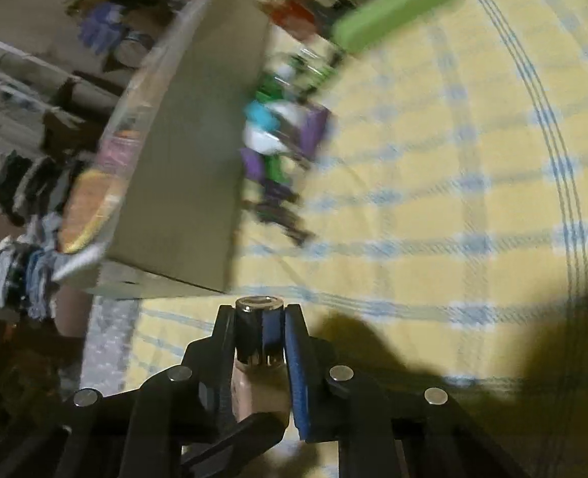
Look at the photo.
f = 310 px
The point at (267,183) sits 8.7 inches from the camera.
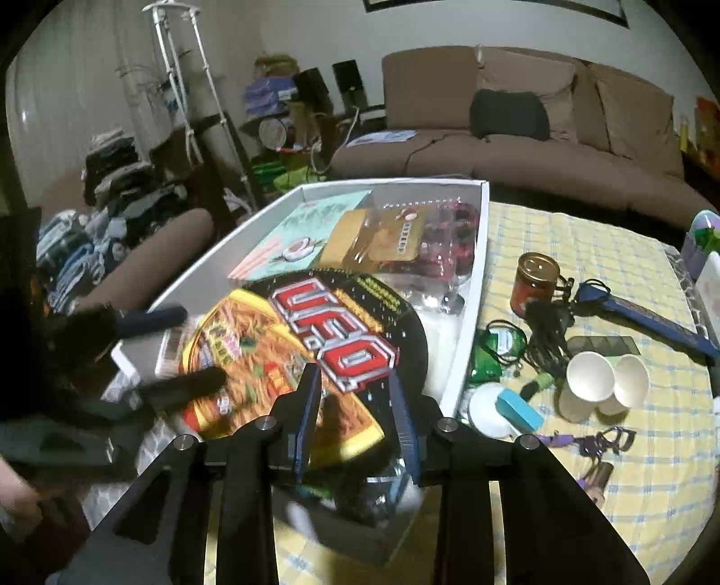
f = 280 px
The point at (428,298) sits 9.1 inches from the camera.
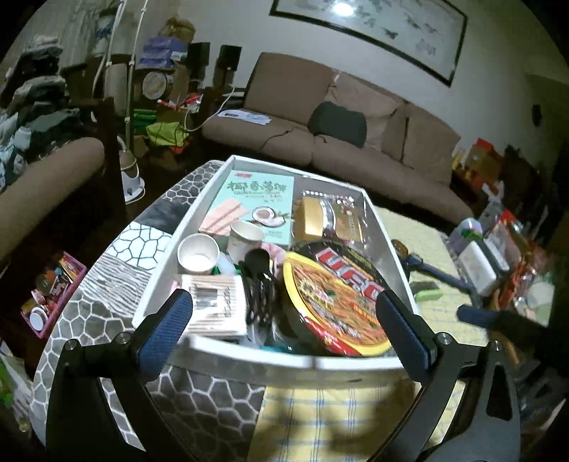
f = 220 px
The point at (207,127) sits 41.3 inches from the camera.
